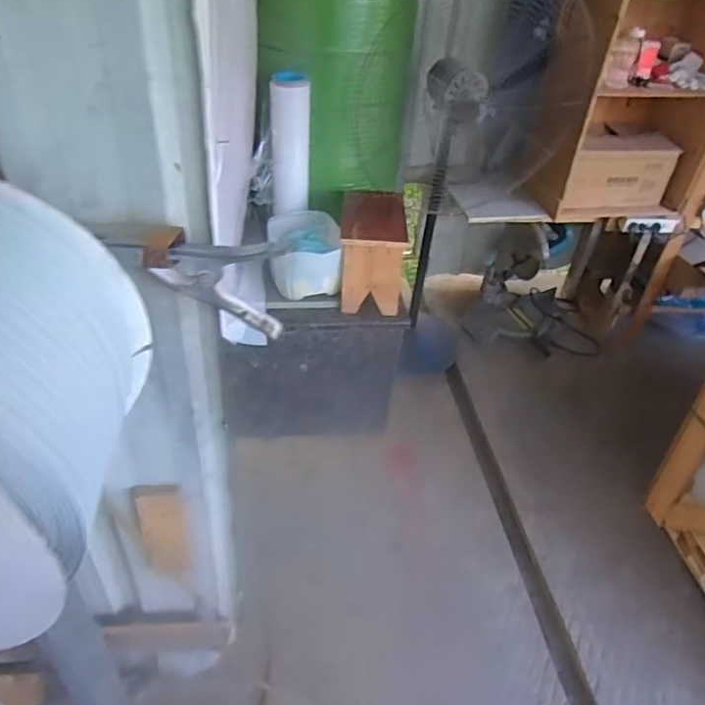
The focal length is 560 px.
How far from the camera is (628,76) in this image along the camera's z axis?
1883 millimetres

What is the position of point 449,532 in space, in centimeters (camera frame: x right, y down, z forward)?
(29.1, 53.8, 173.9)

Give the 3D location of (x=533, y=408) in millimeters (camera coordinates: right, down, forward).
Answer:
(711, 219, 2264)

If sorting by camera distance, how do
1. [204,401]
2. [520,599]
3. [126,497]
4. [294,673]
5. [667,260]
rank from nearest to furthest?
[204,401] < [126,497] < [294,673] < [520,599] < [667,260]

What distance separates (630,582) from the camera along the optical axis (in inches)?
65.47

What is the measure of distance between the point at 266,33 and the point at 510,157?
108.7cm

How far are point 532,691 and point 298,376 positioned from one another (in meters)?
1.033

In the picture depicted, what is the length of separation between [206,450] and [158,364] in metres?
0.195

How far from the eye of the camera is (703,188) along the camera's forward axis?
2236 millimetres

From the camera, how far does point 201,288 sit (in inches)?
23.42

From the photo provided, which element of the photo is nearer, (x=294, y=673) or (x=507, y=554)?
(x=294, y=673)

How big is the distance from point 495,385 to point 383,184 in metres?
0.999

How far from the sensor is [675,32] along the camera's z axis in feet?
6.905

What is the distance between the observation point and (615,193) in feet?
7.159

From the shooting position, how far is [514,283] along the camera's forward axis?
2.748 meters

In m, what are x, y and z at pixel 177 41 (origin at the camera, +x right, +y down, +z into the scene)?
(-0.162, -0.287, 0.503)

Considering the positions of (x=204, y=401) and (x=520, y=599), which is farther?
(x=520, y=599)

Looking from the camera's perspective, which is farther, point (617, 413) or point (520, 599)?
point (617, 413)

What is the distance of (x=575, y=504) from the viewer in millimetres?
1842

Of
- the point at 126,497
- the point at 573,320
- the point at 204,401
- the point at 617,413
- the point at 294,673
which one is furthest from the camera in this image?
the point at 573,320

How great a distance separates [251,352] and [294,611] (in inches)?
27.26

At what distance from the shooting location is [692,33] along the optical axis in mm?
2057

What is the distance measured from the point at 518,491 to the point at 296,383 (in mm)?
822
